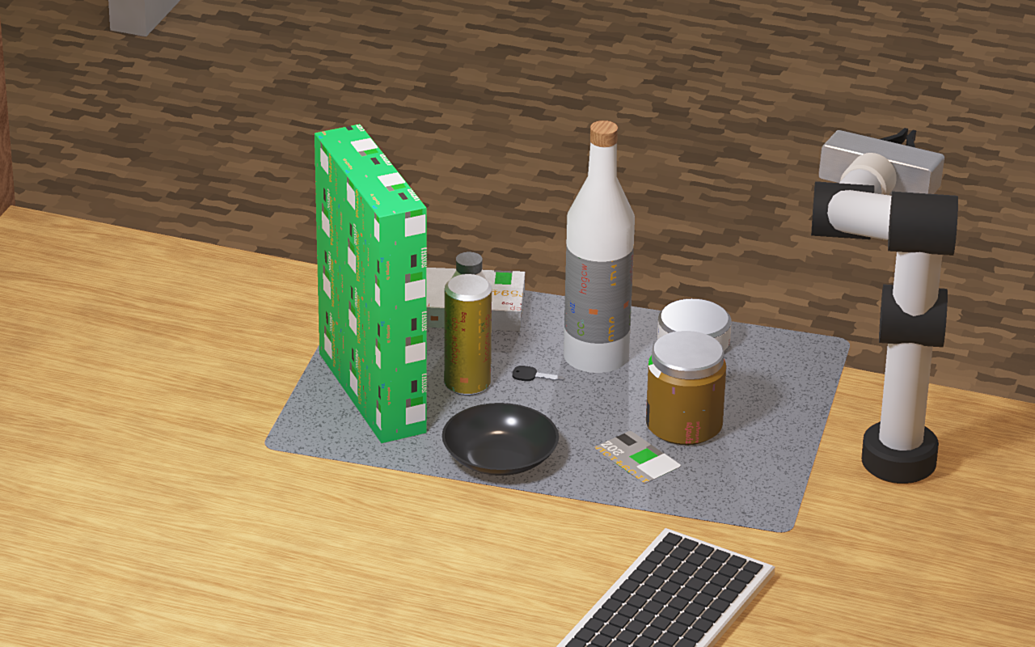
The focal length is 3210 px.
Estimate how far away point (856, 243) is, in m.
5.736
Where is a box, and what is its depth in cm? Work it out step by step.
Pixel: (371, 281)
Opposite edges: (369, 135), (375, 434)
Size in pixels = √((375 − 369)² + (434 − 135)²) = 299 px
Physical size ≈ 33.1 cm
Distance = focal length × physical size ÷ size in pixels = 3210 × 33.1 ÷ 299 = 355.4 cm
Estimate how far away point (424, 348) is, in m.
3.515
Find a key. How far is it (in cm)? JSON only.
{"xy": [531, 374], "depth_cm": 367.4}
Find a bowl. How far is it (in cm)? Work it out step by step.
Pixel: (500, 438)
Opposite edges: (442, 439), (558, 439)
Size in pixels = 558 − 442 = 116 px
Physical size ≈ 12.7 cm
Distance = focal length × physical size ÷ size in pixels = 3210 × 12.7 ÷ 116 = 351.4 cm
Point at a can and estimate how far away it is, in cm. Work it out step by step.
Pixel: (467, 334)
Opposite edges: (467, 274), (467, 395)
Size in pixels = 395 − 274 = 121 px
Physical size ≈ 14.1 cm
Distance = focal length × physical size ÷ size in pixels = 3210 × 14.1 ÷ 121 = 374.1 cm
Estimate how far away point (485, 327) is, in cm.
359.8
